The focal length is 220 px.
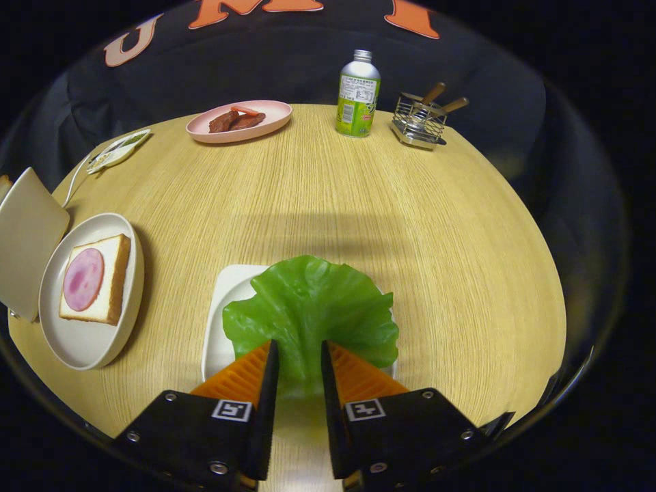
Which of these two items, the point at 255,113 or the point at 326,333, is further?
the point at 255,113

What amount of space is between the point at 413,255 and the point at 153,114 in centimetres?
90.0

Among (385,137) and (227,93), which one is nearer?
(385,137)

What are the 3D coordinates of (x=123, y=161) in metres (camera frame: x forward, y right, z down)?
(0.283, -0.412, -0.214)

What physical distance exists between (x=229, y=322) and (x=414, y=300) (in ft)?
0.511

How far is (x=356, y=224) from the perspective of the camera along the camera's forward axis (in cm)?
23.2

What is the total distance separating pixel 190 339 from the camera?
0.141 meters

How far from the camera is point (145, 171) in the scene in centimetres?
26.2

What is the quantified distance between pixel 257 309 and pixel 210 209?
0.149 meters

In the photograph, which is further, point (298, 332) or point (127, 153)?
point (127, 153)

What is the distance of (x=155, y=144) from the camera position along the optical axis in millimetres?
318

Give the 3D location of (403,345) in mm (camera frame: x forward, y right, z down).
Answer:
(161, 65, 92)

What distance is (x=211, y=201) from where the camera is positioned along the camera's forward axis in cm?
23.1

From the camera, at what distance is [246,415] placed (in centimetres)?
5.4

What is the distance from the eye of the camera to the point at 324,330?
0.144m

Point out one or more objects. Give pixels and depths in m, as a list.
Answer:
- greens (311, 307): 0.151 m
- tray (226, 294): 0.163 m

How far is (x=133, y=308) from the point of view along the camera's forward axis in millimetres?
125

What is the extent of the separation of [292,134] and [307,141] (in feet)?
0.122
